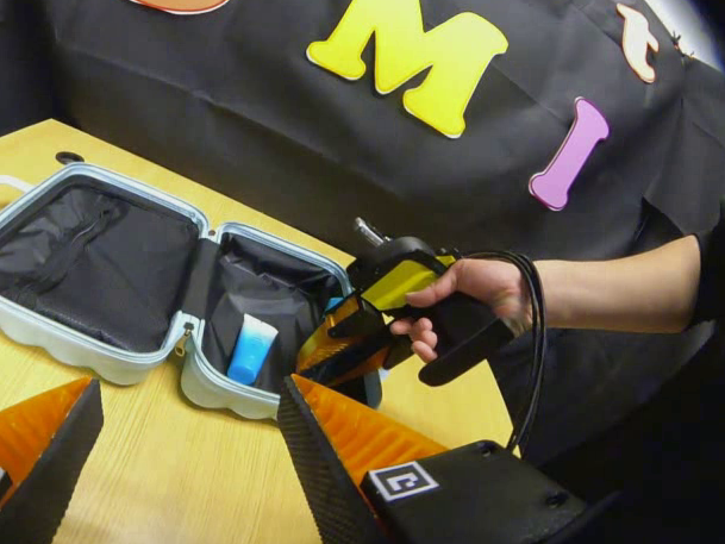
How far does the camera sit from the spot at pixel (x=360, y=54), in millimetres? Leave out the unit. 591
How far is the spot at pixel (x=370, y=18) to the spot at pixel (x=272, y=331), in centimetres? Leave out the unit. 62.5
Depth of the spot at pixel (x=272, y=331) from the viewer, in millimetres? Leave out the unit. 466
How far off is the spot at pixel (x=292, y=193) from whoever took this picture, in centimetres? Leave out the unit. 73.1
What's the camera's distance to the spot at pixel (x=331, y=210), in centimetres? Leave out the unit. 77.2
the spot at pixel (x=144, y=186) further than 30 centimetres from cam Yes
